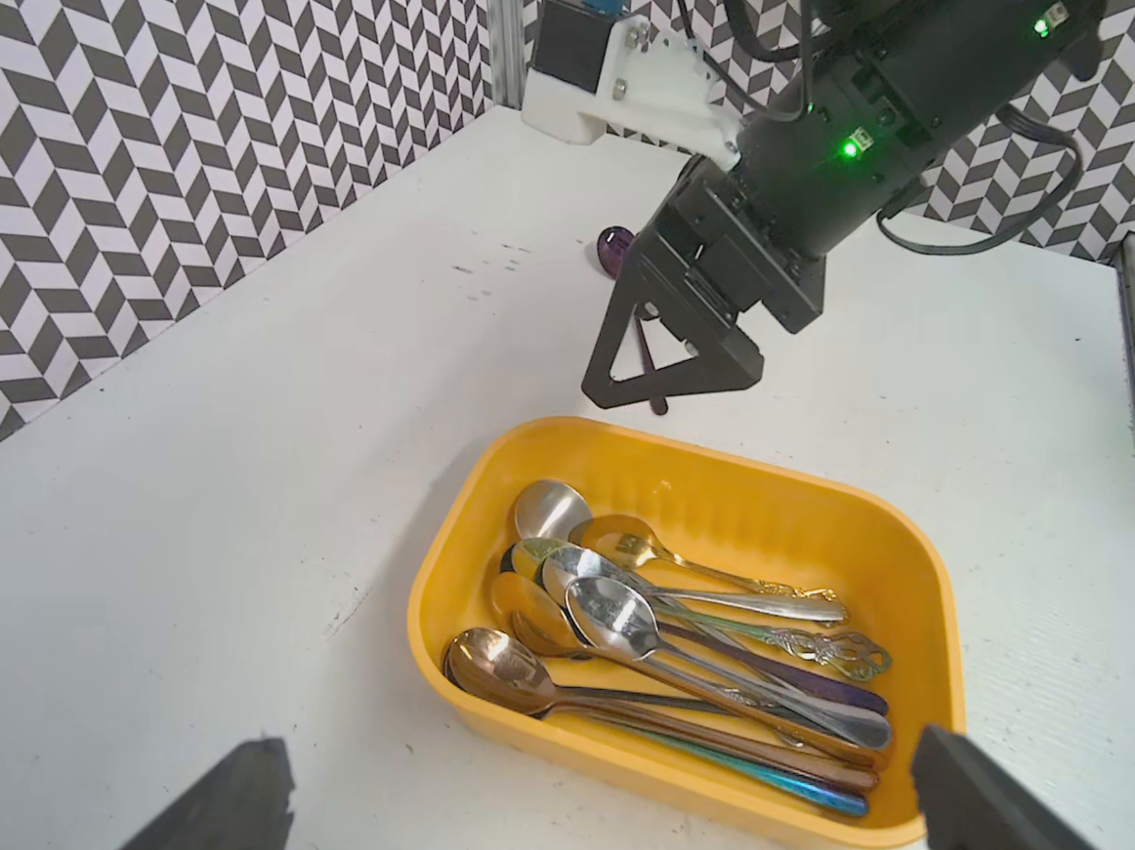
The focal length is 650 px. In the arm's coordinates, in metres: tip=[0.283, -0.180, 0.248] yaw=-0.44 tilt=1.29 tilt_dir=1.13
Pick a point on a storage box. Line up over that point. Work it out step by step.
Storage box: pixel (749, 518)
Going straight down, the gripper lands: below the picture
Offset right in the picture: about 0.109 m
Offset up in the picture: about 0.181 m
Picture right, in the arm's axes = (cos(yaw), sin(yaw)) = (cos(-0.44), sin(-0.44)) = (0.905, -0.426)
Picture up, in the arm's axes = (-sin(yaw), cos(yaw)) = (0.426, 0.905)
Move = offset right * picture right + offset up * picture up = 0.109 * (0.905, -0.426) + 0.181 * (0.426, 0.905) = (0.176, 0.117) m
New position = tip + move = (0.283, -0.180) + (0.176, 0.117) = (0.459, -0.063) m
Distance to move = sqrt(0.176^2 + 0.117^2) = 0.211 m
Lined up before the move (within 0.02 m)? 0.211 >= 0.02, so no
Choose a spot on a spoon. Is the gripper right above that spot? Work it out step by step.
Spoon: pixel (495, 668)
Going straight down, the gripper lands: below the picture
Offset right in the picture: about -0.029 m
Offset up in the picture: about 0.102 m
Picture right, in the arm's axes = (cos(yaw), sin(yaw)) = (cos(-0.44), sin(-0.44)) = (0.905, -0.426)
Picture up, in the arm's axes = (-sin(yaw), cos(yaw)) = (0.426, 0.905)
Move = offset right * picture right + offset up * picture up = -0.029 * (0.905, -0.426) + 0.102 * (0.426, 0.905) = (0.017, 0.105) m
New position = tip + move = (0.283, -0.180) + (0.017, 0.105) = (0.300, -0.075) m
Distance to move = sqrt(0.017^2 + 0.105^2) = 0.106 m
Lined up (within 0.02 m)? 0.106 >= 0.02, so no
